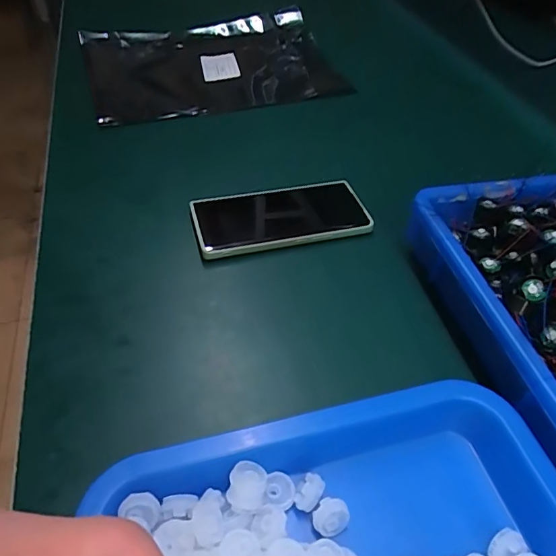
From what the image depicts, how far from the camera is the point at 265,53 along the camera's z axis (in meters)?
0.627

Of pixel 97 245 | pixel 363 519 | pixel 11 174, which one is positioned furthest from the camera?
pixel 11 174

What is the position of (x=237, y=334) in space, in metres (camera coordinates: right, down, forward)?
(-0.030, 0.042, 0.346)

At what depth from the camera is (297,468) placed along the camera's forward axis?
277 millimetres

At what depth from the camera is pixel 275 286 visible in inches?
14.75

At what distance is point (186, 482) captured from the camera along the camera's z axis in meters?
0.251

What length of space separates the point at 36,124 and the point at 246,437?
45.30 inches

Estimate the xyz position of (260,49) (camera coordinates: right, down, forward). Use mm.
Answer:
(-24, -310, 622)

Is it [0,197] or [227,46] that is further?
[0,197]

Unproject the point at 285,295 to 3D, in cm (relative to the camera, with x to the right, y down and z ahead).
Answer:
(0.6, 1.4, 36.9)

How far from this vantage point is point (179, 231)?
15.84 inches

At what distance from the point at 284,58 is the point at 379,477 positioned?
55.2 centimetres

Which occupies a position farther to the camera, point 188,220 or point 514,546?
point 188,220

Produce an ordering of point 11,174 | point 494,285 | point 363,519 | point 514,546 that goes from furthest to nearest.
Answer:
point 11,174 > point 494,285 > point 363,519 > point 514,546

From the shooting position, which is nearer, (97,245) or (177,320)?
(177,320)

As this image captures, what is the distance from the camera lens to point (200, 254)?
38.8 cm

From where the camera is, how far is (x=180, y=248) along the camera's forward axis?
1.282 ft

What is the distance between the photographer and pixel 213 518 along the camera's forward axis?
0.768ft

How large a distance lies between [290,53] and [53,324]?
1.626 ft

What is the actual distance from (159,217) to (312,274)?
0.487 feet

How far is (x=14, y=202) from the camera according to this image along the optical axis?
1.156m

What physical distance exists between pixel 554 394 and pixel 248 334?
7.91 inches

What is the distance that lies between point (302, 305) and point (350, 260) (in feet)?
0.211
